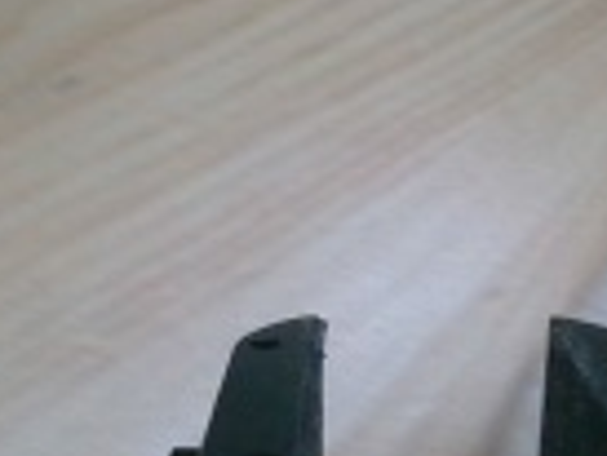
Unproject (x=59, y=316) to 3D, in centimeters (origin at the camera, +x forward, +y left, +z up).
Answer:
(16.5, 4.1, -1.5)

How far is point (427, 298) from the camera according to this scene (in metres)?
0.171

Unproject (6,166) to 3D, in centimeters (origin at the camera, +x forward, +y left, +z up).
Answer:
(18.7, 5.6, 1.1)

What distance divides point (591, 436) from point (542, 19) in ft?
0.495

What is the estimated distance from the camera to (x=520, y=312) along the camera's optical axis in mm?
169

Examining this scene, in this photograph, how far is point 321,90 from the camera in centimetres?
20.3

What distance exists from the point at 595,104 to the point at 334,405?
0.092 meters

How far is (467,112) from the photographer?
201 millimetres

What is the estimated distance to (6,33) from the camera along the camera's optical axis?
0.211 m

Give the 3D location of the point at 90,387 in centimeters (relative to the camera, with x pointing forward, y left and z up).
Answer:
(15.6, 3.5, -2.6)

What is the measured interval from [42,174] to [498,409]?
0.312 ft

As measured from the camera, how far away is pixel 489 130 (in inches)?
7.79

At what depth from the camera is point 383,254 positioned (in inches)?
6.95

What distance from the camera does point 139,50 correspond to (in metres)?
0.208

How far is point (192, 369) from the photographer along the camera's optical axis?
0.159 metres

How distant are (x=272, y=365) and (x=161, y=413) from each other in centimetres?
6.4

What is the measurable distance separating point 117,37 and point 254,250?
0.064 m
